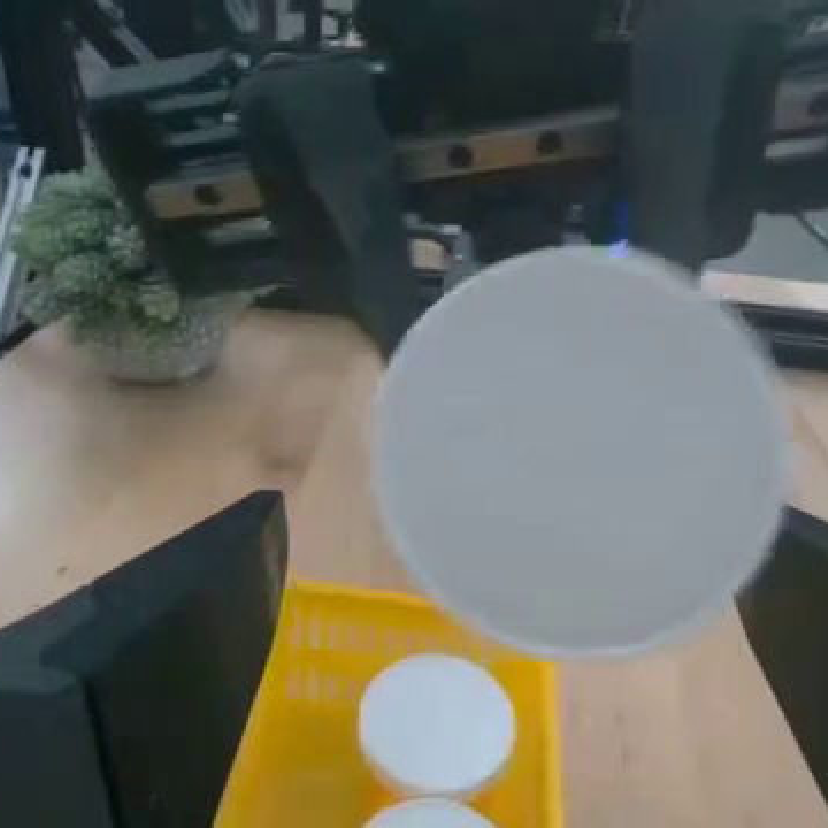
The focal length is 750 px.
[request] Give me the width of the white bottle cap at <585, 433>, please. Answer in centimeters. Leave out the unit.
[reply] 3.9
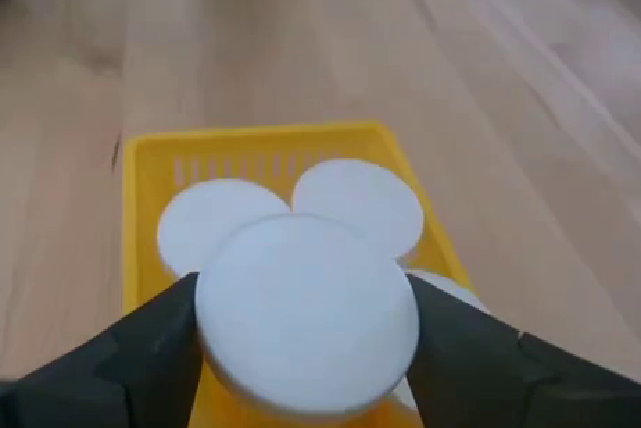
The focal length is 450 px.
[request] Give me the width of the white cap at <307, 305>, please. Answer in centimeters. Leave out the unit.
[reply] 4.1
